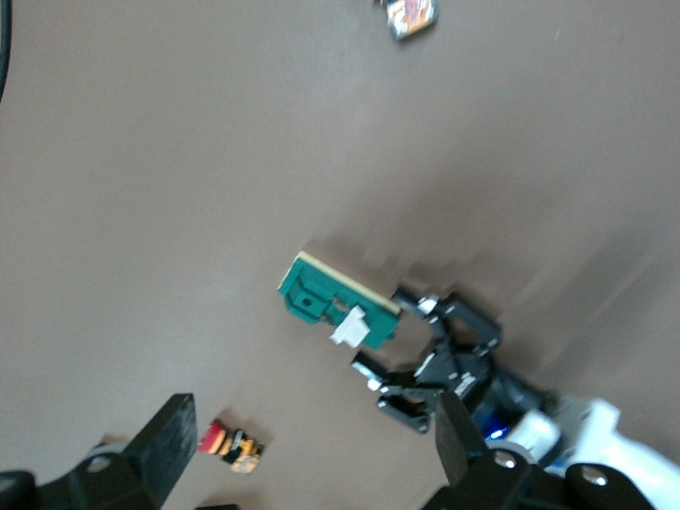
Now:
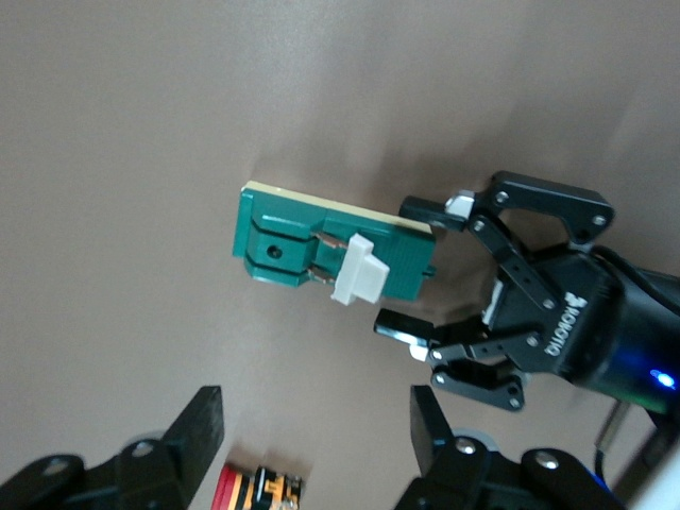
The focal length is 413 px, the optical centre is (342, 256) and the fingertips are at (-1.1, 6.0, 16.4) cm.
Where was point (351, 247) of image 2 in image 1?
[352, 312]
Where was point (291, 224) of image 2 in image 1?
[321, 290]
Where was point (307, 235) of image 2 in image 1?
[328, 298]
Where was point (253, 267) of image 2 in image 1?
[291, 306]
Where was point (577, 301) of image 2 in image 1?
[469, 379]
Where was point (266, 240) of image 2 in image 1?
[304, 294]
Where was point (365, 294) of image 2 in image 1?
[352, 341]
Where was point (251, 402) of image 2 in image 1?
[247, 383]
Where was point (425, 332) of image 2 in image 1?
[381, 373]
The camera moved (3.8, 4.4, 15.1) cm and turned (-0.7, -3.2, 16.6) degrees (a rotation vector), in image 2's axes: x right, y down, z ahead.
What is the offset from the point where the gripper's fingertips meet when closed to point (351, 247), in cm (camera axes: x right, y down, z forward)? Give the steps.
In image 1: (352, 312)
Lens distortion: small
Corrected for the turn = (352, 312) rotated by (0.7, 3.2, -16.6) degrees = (390, 299)
Parallax in y = 299 - 247 = 52 px
Pixels from centre = 299 - 256 = 43 px
Depth = (focal length · move down - pixels from centre · move ahead) / parallax = (413 · 4.4 - 43 · 15.1) / 52 = (1817.2 - 649.3) / 52 = 1167.9 / 52 = 22.5 cm
Right of the camera = (x - centre x) · depth / focal length = (351 - 342) · 22.5 / 413 = 0.5 cm
Down from the camera = (y - centre y) · depth / focal length = (247 - 256) · 22.5 / 413 = -0.5 cm
From the fingertips = (right, down, depth) - fingertips = (0.5, -0.5, 22.5) - (-1.1, 6.0, 16.4) = (1.6, -6.5, 6.1) cm
Is that point where the fingertips would close? no
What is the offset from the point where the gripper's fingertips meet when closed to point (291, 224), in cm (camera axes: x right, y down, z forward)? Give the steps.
In image 1: (321, 290)
Lens distortion: small
Corrected for the turn = (321, 290) rotated by (0.7, 3.2, -16.6) degrees = (354, 286)
Parallax in x = 354 - 291 = 63 px
Pixels from centre = 354 - 342 = 12 px
Depth = (focal length · move right - pixels from centre · move ahead) / parallax = (413 · 3.8 - 12 · 15.1) / 63 = (1569.4 - 181.2) / 63 = 1388.2 / 63 = 22.0 cm
Right of the camera = (x - centre x) · depth / focal length = (291 - 342) · 22.0 / 413 = -2.7 cm
Down from the camera = (y - centre y) · depth / focal length = (224 - 256) · 22.0 / 413 = -1.7 cm
From the fingertips = (right, down, depth) - fingertips = (-2.7, -1.7, 22.0) - (-1.1, 6.0, 16.4) = (-1.6, -7.7, 5.6) cm
Is that point where the fingertips would close? no
